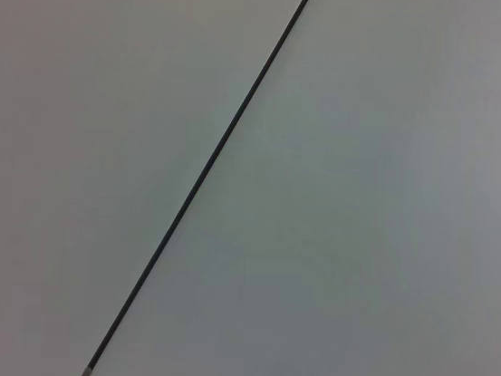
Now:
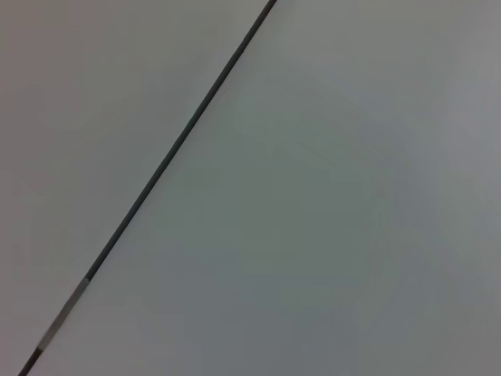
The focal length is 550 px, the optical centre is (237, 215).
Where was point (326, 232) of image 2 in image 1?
[306, 308]
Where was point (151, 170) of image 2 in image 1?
[144, 263]
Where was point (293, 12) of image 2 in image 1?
[263, 114]
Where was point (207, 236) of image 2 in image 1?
[197, 319]
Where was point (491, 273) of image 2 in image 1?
[457, 335]
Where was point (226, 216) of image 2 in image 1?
[214, 300]
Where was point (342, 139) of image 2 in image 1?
[313, 223]
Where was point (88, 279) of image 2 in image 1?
[91, 368]
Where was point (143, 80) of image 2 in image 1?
[133, 183]
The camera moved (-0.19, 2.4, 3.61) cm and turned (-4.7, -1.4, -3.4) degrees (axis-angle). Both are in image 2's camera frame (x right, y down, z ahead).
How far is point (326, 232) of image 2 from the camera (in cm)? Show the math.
Match in image 1: (306, 308)
Lens distortion: small
With the camera's turn undone = (306, 308) rotated by (4.7, 1.4, 3.4) degrees = (315, 267)
Parallax in y = 267 - 232 = 35 px
Pixels from centre = 267 - 215 = 52 px
Depth = (focal length · move down - pixels from centre · move ahead) / parallax = (550 · 2.4 - 52 · 3.61) / 35 = (1320 - 187.72) / 35 = 1132.28 / 35 = 32.4 cm
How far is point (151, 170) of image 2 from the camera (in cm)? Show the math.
Match in image 1: (144, 263)
Lens distortion: small
With the camera's turn undone = (144, 263) rotated by (4.7, 1.4, 3.4) degrees = (157, 213)
Parallax in y = 213 - 170 = 43 px
Pixels from centre = 213 - 215 = -2 px
Depth = (focal length · move down - pixels from centre · move ahead) / parallax = (550 · 2.4 - (-2) · 3.61) / 43 = (1320 - (-7.22)) / 43 = 1327.22 / 43 = 30.9 cm
